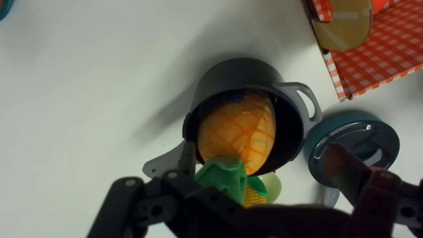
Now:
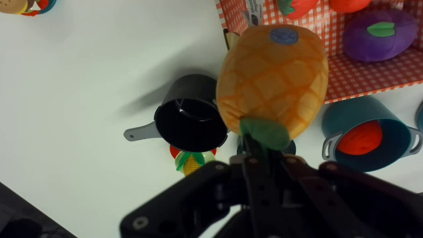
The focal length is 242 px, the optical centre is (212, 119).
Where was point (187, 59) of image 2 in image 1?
[214, 40]
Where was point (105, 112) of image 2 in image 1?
[114, 144]
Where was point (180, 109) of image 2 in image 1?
hidden
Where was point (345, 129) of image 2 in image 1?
out of view
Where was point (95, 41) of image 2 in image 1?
[81, 44]
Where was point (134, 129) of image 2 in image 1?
[156, 160]
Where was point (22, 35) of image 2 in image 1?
out of view
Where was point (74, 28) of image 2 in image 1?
[48, 32]
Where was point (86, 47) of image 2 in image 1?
[70, 56]
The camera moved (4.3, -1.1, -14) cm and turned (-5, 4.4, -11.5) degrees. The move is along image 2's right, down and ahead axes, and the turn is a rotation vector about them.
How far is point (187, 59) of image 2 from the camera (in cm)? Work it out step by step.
Match in image 1: (214, 40)
Lens distortion: small
Without the rotation = (214, 40) rotated by (5, -4.4, 11.5) degrees = (214, 16)
Parallax in y = 16 - 59 = -43 px
Pixels from centre = 16 - 119 = -103 px
Depth = (focal length * move down - pixels from centre * move ahead) / parallax = (242 * (-1.1) - (-103) * (-14)) / (-43) = (-266.2 - 1442) / (-43) = -1708.2 / (-43) = 39.7 cm
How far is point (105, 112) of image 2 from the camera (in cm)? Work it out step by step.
Match in image 1: (114, 144)
Lens distortion: small
Without the rotation = (114, 144) rotated by (5, -4.4, 11.5) degrees = (91, 101)
Parallax in x = 91 - 105 = -14 px
Pixels from centre = 91 - 212 = -121 px
Depth = (focal length * move right - pixels from centre * move ahead) / parallax = (242 * 4.3 - (-121) * (-14)) / (-14) = (1040.6 - 1694) / (-14) = -653.4 / (-14) = 46.7 cm
